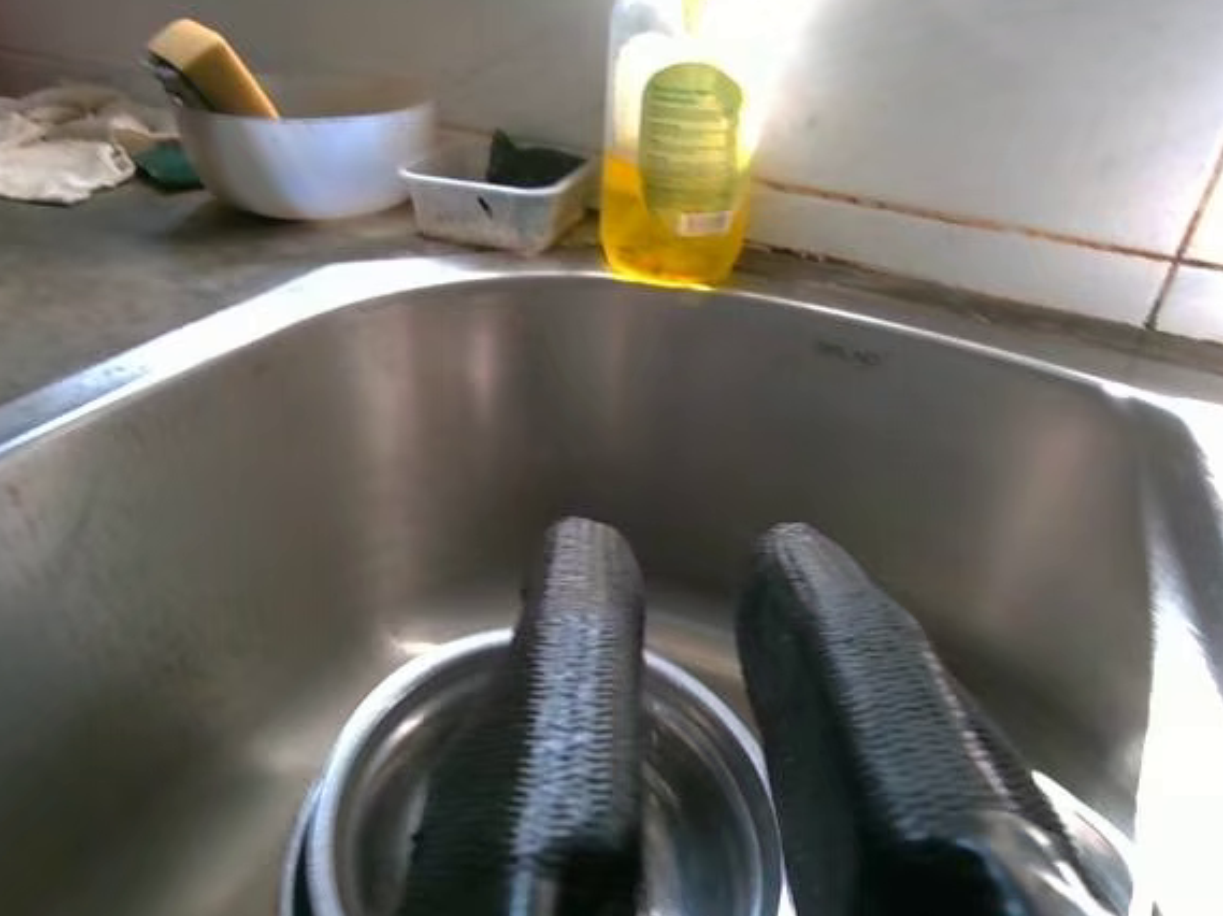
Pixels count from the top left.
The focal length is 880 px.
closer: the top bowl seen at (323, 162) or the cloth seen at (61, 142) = top bowl
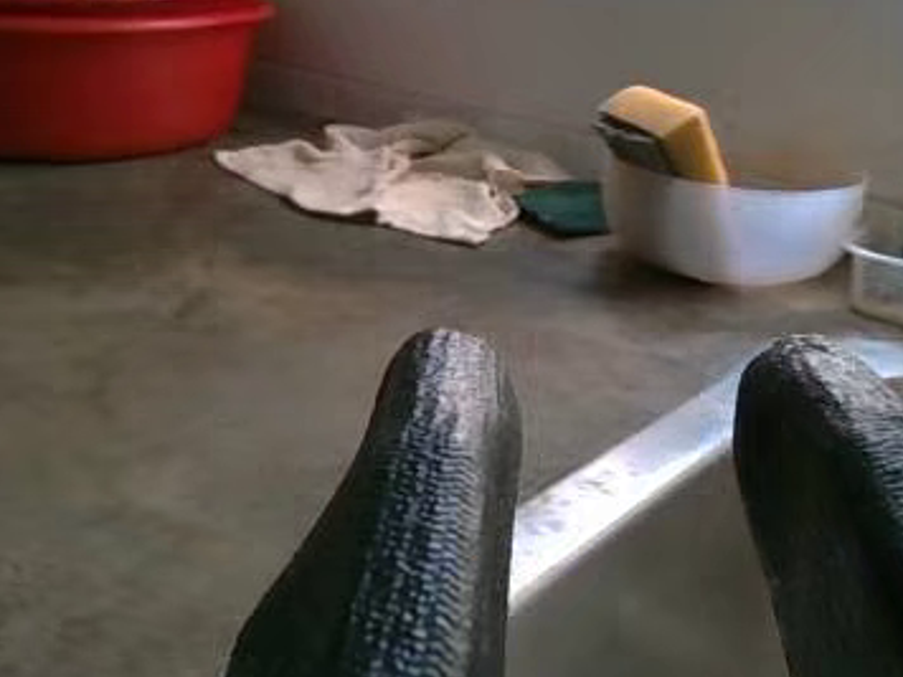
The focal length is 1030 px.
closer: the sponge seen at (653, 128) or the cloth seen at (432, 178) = sponge
